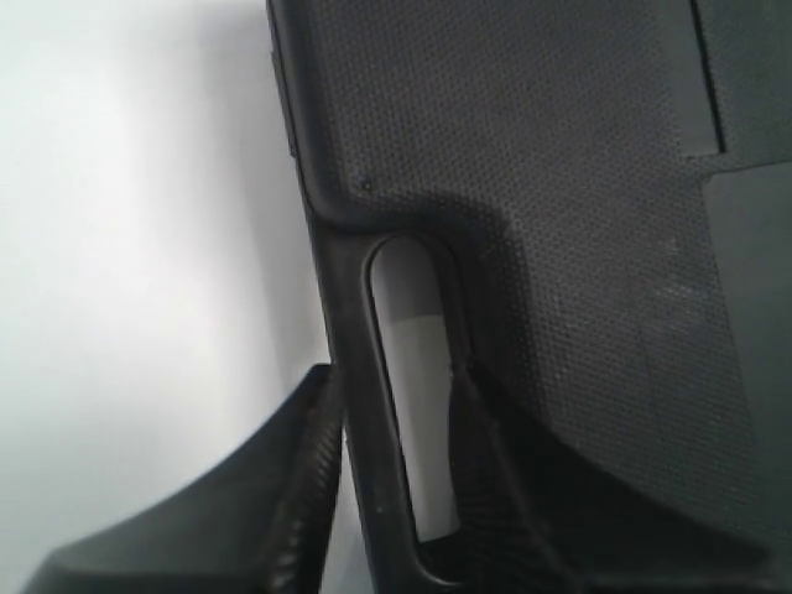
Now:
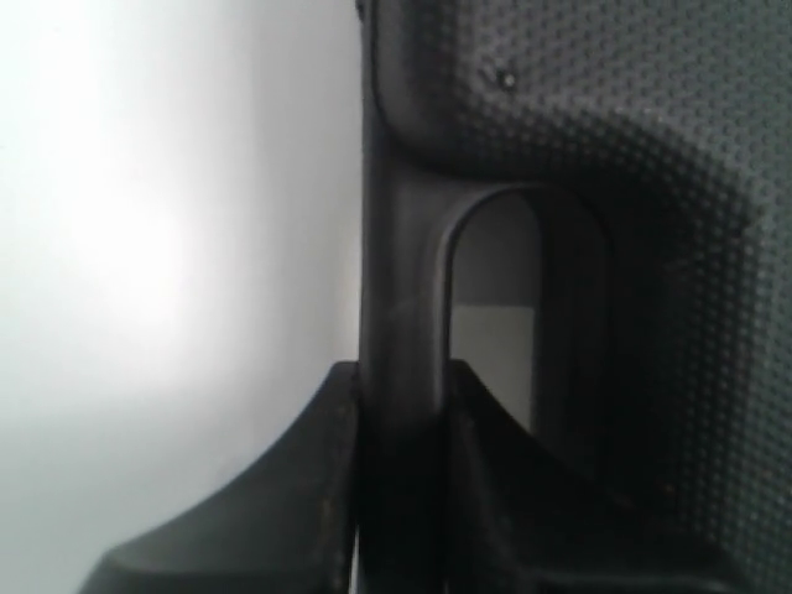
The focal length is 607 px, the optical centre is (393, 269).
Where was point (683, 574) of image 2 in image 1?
on the gripper
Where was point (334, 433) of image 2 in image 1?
on the gripper
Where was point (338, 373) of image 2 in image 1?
on the gripper
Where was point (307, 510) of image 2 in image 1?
on the gripper
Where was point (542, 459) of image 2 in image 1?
on the gripper
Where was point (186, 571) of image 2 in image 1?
on the gripper
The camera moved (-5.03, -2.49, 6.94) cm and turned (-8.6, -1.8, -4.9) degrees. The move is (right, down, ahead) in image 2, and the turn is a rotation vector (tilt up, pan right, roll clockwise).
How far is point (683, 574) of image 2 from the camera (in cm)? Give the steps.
Match in image 1: it moves with the camera, so can't triangulate
Depth ≈ 5.2 cm
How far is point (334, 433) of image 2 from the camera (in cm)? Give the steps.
Match in image 1: it moves with the camera, so can't triangulate
Depth ≈ 8.8 cm
